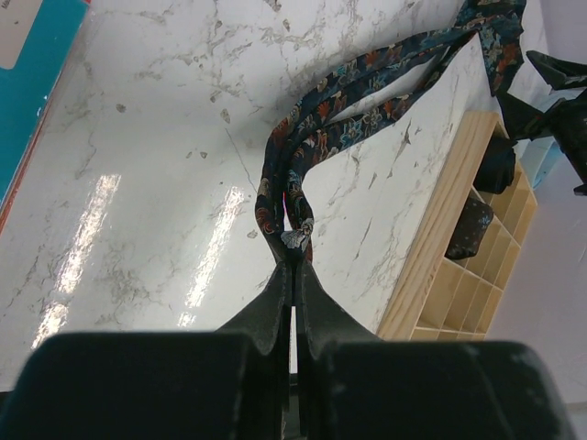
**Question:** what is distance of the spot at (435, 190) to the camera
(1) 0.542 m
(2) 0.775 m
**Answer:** 1

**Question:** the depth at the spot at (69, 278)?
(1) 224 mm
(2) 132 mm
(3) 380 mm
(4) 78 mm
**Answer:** 1

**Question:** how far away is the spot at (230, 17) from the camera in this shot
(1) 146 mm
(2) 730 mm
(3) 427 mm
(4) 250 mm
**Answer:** 4

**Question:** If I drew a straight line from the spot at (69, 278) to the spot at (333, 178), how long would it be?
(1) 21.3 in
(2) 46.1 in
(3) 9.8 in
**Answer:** 3

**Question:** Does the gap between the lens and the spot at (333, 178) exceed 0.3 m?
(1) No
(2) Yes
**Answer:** 2

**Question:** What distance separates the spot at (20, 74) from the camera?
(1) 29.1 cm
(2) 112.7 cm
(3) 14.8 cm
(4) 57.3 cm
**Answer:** 3

